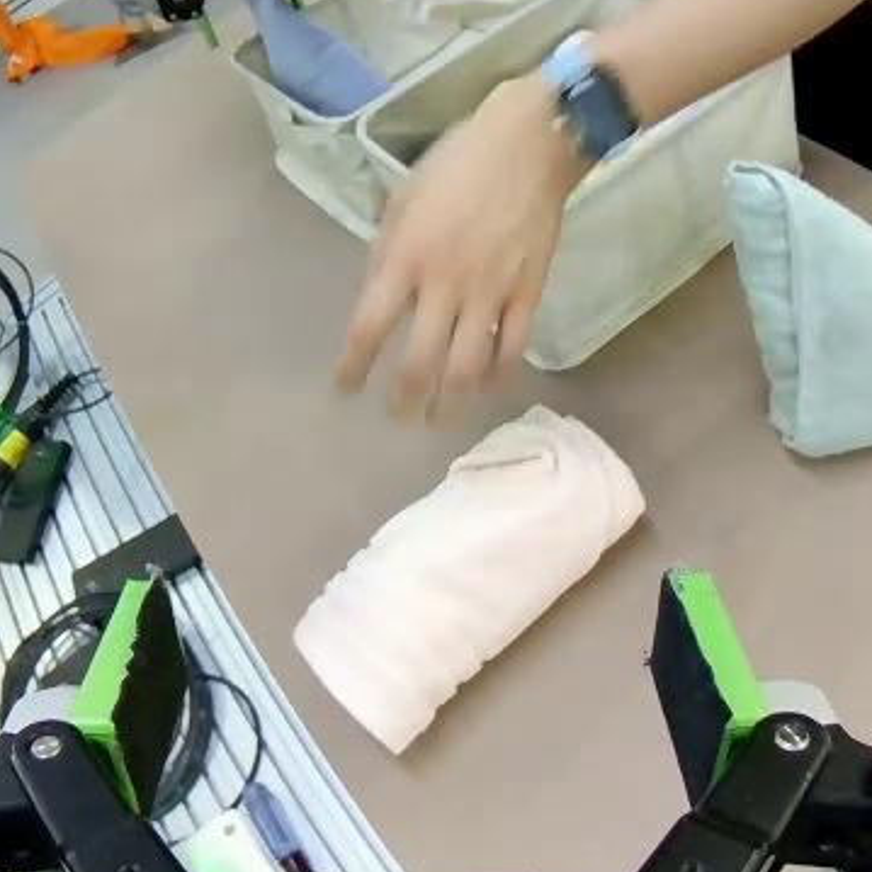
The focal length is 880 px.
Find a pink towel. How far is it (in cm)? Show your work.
Position in the image: (474, 572)
Endpoints: (333, 697), (599, 438)
Size in pixels = sqrt((599 - 333)^2 + (697 - 438)^2) = 371 px
Real size: about 21.5 cm
Depth = focal length * real size / size in pixels = 880 * 21.5 / 371 = 51.0 cm
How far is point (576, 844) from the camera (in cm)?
43.0
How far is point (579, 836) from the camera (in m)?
0.43
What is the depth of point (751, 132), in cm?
59.0
